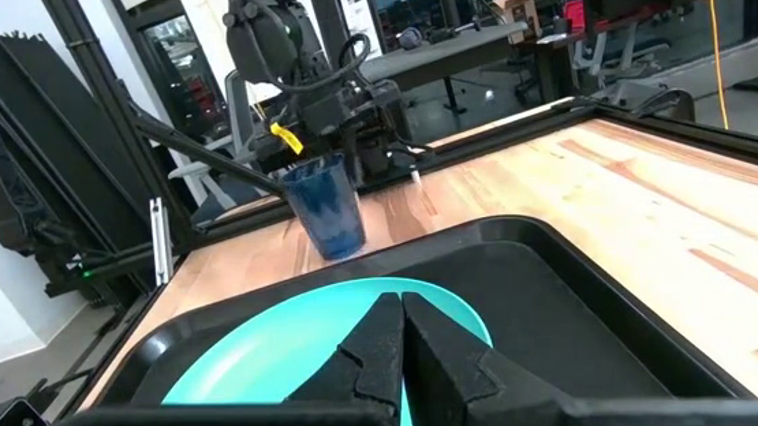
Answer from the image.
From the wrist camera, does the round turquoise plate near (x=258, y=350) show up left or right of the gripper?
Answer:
I'm going with left.
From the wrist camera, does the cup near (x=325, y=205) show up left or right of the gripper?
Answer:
I'm going with left.
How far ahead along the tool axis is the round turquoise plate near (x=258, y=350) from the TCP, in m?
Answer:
0.235 metres along the approach axis.
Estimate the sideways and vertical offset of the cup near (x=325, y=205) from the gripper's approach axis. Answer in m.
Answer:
To line the gripper up with the cup near (x=325, y=205) in its own frame, it should move 0.052 metres left and 0.091 metres down.
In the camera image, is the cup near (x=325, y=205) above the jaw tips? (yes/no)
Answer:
Yes.
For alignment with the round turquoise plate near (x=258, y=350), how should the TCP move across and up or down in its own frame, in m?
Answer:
The gripper should go 0.102 metres left and 0.178 metres down.
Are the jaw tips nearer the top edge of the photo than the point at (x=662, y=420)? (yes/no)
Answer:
Yes.
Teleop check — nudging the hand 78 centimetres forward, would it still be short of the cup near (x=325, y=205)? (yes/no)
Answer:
no
